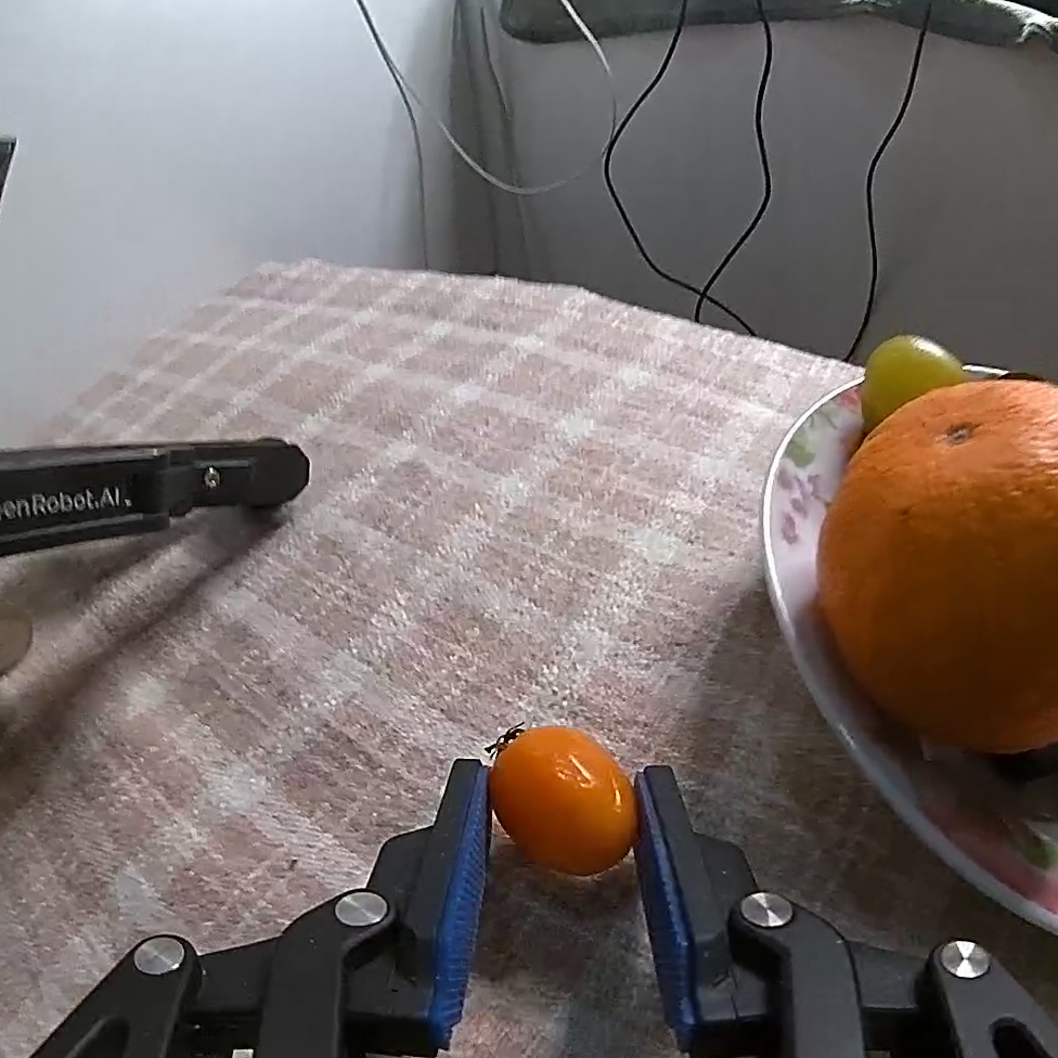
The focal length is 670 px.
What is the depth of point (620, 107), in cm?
41.6
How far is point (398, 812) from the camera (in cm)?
13.8
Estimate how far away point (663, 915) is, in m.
0.083
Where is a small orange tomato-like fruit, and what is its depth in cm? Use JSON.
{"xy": [558, 792], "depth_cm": 10.8}
